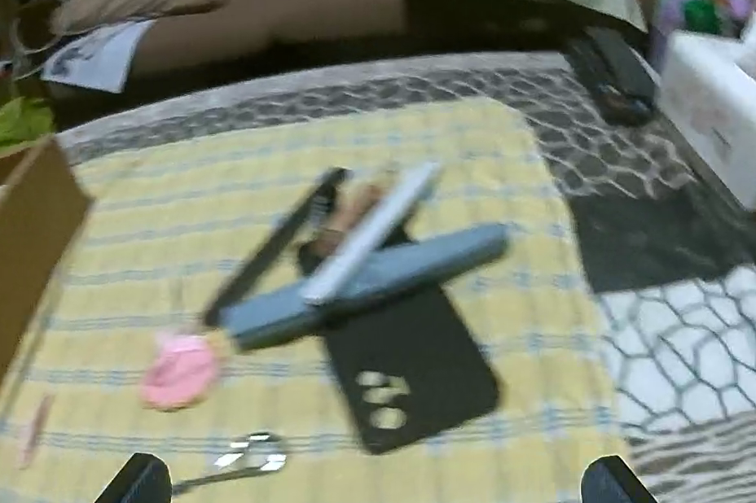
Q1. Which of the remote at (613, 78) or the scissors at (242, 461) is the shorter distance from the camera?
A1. Looks like the scissors.

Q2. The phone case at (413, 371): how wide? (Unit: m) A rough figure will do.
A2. About 0.08 m across.

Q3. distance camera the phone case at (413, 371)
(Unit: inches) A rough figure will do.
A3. It's 10 in away.

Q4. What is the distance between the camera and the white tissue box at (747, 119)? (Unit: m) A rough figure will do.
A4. 0.26 m.

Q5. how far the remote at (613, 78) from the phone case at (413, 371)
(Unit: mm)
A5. 374 mm or so.

